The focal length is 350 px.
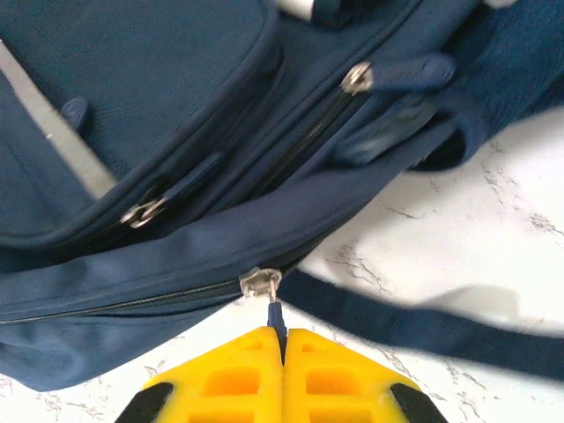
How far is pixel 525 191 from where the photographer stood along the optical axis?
0.176m

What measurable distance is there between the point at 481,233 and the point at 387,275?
52 mm

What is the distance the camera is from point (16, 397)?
0.217m

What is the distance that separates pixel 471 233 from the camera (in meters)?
0.177

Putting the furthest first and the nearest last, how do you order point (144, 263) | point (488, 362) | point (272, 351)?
point (488, 362)
point (144, 263)
point (272, 351)

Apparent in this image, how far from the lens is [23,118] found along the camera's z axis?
0.169m

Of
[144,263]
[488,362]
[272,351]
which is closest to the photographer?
[272,351]

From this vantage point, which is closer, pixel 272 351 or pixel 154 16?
pixel 272 351

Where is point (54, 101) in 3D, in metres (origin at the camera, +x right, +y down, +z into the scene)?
(-0.116, -0.057, 0.175)

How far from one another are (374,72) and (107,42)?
14.0 centimetres

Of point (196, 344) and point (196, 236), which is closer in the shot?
point (196, 236)

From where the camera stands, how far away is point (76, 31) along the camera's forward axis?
0.619 feet

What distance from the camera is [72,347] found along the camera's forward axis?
0.125 metres

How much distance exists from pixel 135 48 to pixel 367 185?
13.6cm

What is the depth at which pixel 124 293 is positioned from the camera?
10.8cm

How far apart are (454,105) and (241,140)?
85mm

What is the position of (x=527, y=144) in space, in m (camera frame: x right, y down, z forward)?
(0.131, -0.037, 0.183)

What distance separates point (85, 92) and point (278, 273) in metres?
0.140

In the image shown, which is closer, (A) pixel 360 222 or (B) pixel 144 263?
(B) pixel 144 263

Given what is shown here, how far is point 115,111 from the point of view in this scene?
0.531ft

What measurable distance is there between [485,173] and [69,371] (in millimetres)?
216

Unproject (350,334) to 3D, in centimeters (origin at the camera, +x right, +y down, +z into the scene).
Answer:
(3.5, 6.1, 17.6)

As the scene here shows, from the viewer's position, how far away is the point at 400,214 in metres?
0.189
